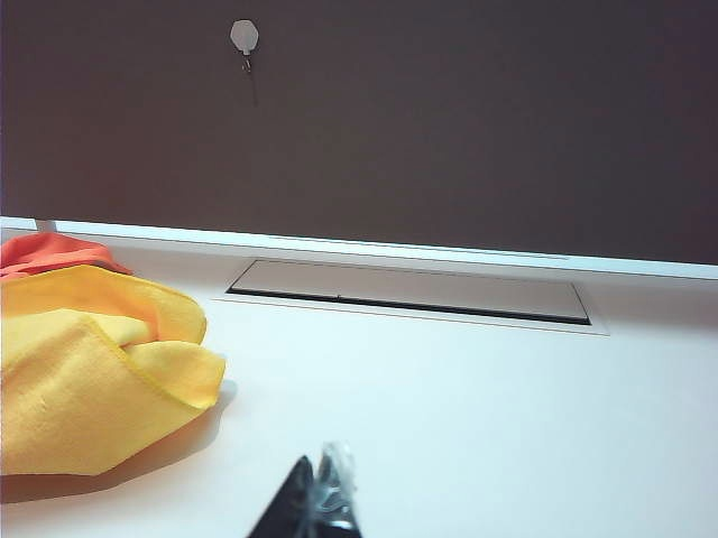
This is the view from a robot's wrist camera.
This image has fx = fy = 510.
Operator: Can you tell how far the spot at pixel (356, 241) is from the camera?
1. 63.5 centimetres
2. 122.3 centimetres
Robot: 1
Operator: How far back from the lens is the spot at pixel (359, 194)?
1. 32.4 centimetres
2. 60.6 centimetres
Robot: 2
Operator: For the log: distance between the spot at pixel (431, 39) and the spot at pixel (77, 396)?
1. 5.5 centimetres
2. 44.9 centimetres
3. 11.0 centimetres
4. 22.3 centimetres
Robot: 2
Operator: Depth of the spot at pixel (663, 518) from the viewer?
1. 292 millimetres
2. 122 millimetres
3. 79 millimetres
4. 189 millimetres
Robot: 1
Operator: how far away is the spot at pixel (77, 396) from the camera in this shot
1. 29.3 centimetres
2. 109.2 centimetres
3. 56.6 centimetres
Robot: 1
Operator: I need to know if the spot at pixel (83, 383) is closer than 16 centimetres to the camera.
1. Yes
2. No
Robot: 2
